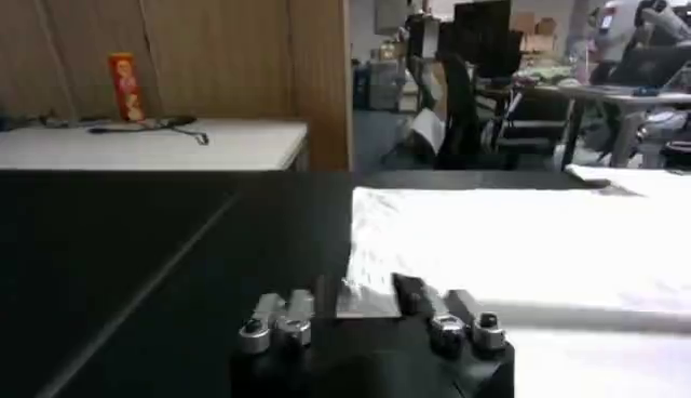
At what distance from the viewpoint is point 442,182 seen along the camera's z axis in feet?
1.84

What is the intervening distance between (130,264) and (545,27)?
23.687 ft

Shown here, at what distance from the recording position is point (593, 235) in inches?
15.28

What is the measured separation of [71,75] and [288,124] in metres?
1.06

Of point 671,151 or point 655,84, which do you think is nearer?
point 655,84

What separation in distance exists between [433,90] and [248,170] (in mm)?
3295

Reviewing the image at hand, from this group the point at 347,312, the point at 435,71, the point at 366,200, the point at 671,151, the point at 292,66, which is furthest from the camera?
the point at 435,71

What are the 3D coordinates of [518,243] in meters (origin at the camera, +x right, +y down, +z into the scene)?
(0.186, 0.047, 0.376)

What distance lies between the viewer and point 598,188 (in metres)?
0.51

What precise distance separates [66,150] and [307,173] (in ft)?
2.08

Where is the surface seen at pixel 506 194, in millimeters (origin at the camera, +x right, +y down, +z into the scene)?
(234, -7, 507)

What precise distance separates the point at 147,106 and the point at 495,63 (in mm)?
1967

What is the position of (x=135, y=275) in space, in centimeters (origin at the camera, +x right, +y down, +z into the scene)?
(-20.0, 7.3, 34.1)

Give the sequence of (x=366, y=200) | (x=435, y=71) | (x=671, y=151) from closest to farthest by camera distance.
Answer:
1. (x=366, y=200)
2. (x=671, y=151)
3. (x=435, y=71)

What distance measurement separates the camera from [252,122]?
1146 mm

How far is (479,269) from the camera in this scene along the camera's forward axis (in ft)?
1.10

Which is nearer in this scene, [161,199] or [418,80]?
[161,199]

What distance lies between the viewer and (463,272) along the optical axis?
33.3cm

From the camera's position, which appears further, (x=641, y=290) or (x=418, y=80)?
(x=418, y=80)

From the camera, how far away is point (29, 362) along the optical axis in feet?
0.80

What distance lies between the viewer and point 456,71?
1582mm

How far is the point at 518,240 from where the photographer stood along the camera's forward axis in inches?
15.09

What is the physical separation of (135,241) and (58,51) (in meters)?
1.52
